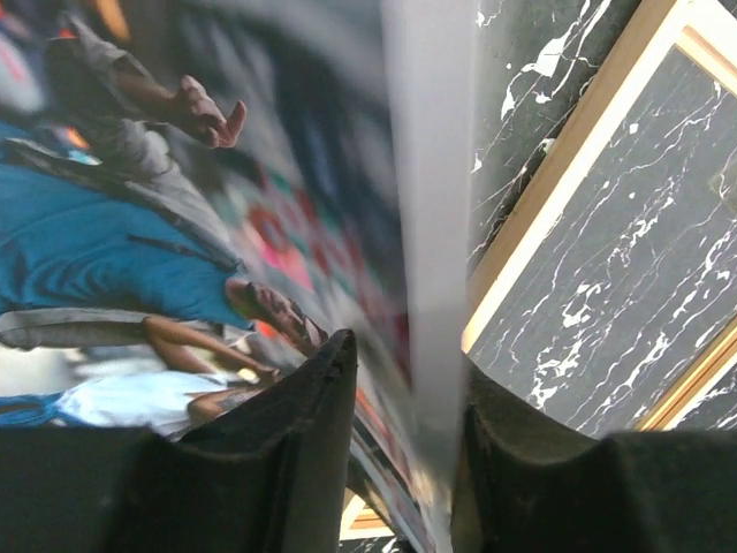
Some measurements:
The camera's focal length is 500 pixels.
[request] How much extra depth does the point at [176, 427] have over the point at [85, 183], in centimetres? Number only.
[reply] 8.5
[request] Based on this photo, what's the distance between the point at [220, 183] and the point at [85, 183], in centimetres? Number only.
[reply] 5.2
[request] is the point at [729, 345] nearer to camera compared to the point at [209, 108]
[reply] no
